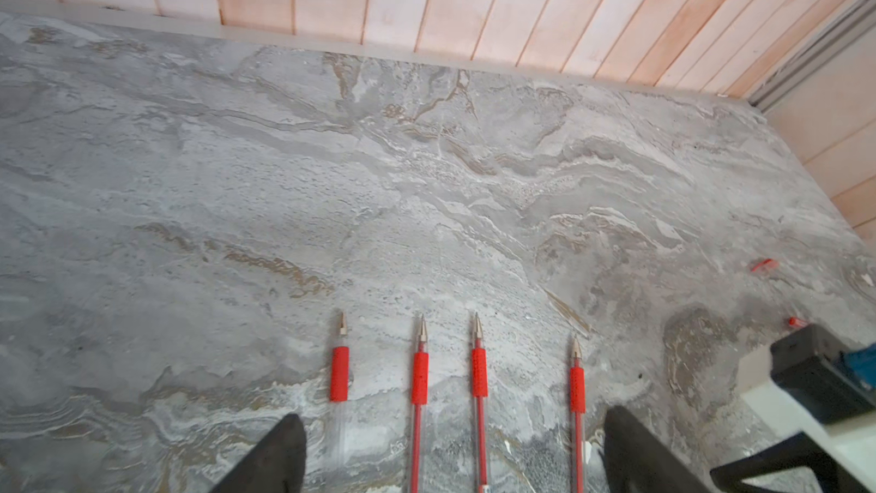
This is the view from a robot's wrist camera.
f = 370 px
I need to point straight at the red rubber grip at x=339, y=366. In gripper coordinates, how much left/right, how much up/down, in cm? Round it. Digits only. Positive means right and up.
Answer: (-7, -9)
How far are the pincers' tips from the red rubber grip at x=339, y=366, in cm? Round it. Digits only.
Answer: 15
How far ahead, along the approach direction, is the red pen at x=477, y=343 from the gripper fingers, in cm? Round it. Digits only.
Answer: 13
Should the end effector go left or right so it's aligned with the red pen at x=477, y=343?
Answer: right
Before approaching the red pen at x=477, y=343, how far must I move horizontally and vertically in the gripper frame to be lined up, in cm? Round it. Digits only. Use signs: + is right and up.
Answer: (2, -11)
